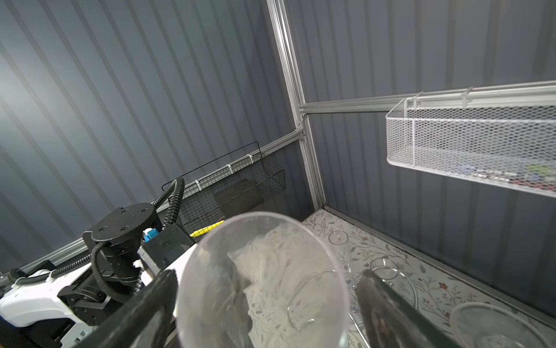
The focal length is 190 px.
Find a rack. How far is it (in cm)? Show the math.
Pixel: (479, 137)
Edge pixels: (470, 88), (470, 180)
Size in pixels = 180 - 88 = 92 px
True size ≈ 17.0 cm
Depth = focal length × true size / size in pixels = 190 × 17.0 / 92 = 35.1 cm
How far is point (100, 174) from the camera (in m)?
0.559
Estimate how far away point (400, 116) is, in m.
0.458
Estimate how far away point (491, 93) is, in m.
0.349
